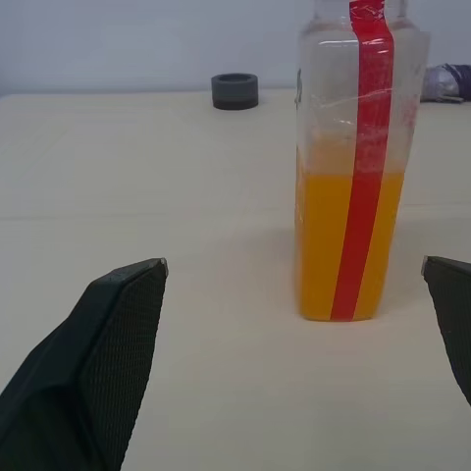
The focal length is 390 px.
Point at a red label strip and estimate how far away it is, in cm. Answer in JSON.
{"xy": [371, 28], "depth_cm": 13.9}
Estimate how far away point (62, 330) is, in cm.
6.6
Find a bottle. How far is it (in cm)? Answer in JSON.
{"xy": [364, 53], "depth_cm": 13.9}
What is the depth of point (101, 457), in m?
0.07
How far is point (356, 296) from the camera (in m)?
0.19
